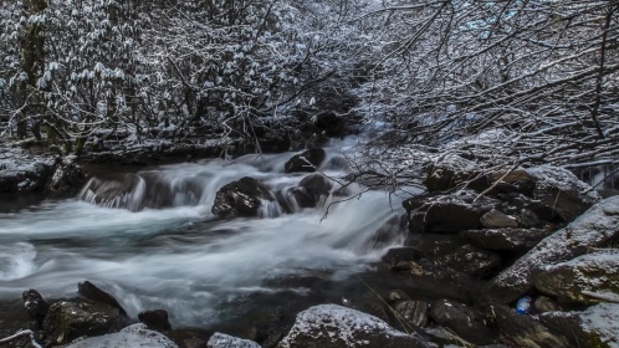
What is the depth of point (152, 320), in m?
3.943
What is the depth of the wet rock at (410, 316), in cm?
361.7
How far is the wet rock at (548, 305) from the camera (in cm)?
331.4
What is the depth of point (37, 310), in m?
3.910
